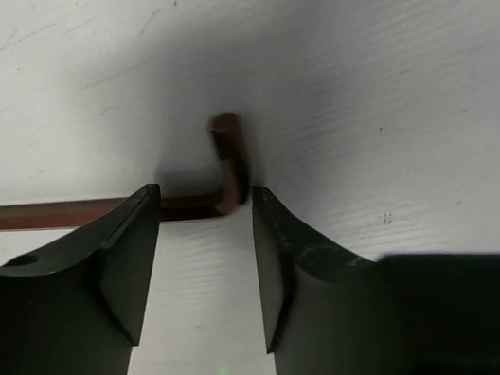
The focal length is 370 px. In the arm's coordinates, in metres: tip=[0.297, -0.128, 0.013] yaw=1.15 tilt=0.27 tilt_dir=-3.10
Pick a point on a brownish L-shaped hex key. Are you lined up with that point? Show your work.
Brownish L-shaped hex key: at (220, 203)
Spot straight below the gripper: (205, 189)
Offset right in the picture ≈ 0.006 m
Offset up in the picture ≈ -0.004 m
Picture right, in the arm's axes = (cos(yaw), sin(yaw)) = (cos(1.15), sin(1.15)) = (0.408, 0.913)
Picture up, in the arm's axes = (-sin(yaw), cos(yaw)) = (-0.913, 0.408)
Move = offset right * picture right + offset up * picture up = 0.006 * (0.408, 0.913) + (-0.004) * (-0.913, 0.408) = (0.006, 0.004) m
Target = tip + move = (0.297, -0.128) + (0.006, 0.004) = (0.303, -0.124) m
Length of the move = sqrt(0.006^2 + 0.004^2) = 0.007 m
Lined up (within 0.02 m)? 0.007 < 0.02, so yes
